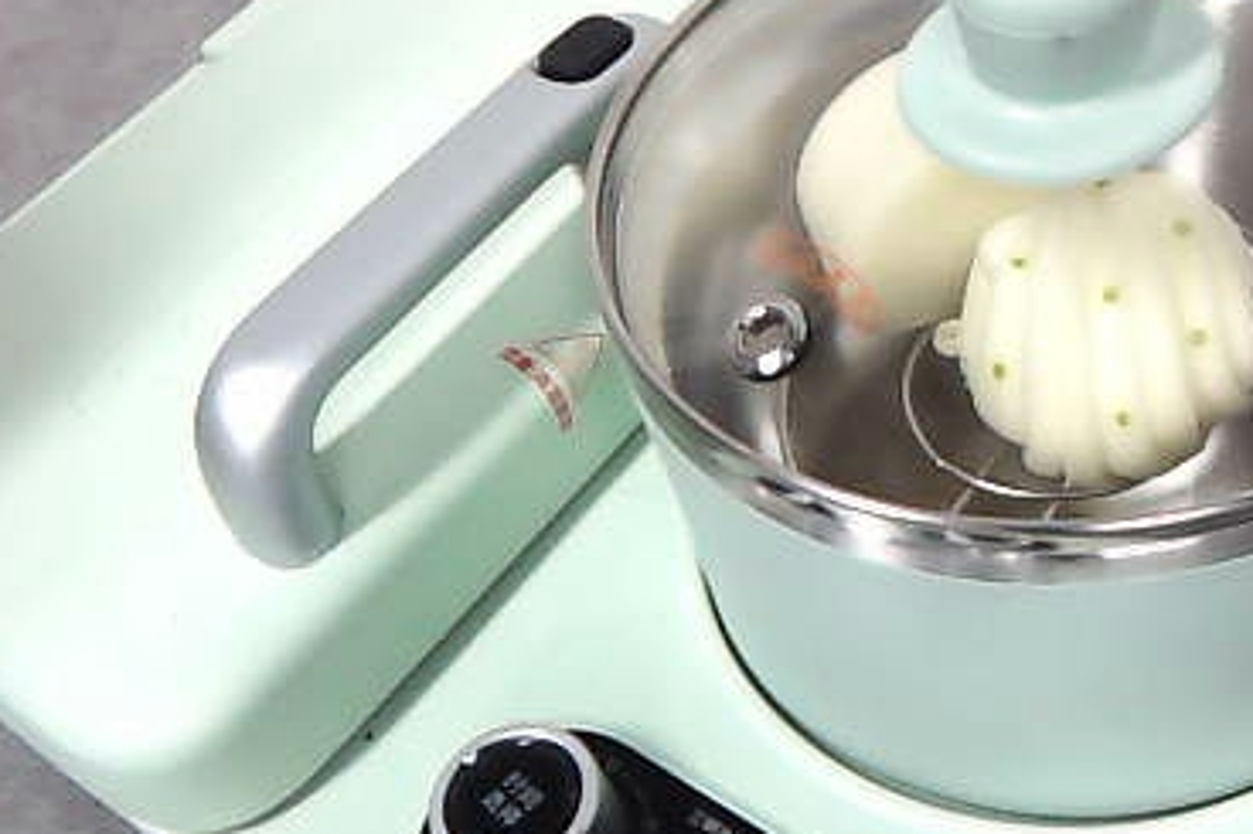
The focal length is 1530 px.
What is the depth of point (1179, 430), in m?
0.264
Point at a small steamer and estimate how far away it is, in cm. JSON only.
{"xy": [1101, 597], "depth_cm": 22.0}
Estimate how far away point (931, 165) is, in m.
0.286
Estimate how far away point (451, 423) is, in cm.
31.6
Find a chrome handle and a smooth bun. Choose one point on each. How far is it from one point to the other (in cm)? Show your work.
Chrome handle: at (366, 325), depth: about 29.0 cm
Smooth bun: at (890, 192), depth: about 29.0 cm
Gap in the image plane: about 10.2 cm
Depth gap = 29.0 - 29.0 = 0.0 cm
Straight-line distance = sqrt(gap in the image plane^2 + depth gap^2) = sqrt(10.2^2 + 0.0^2) = 10.2 cm
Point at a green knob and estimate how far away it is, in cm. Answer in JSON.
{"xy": [1064, 8], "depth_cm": 21.5}
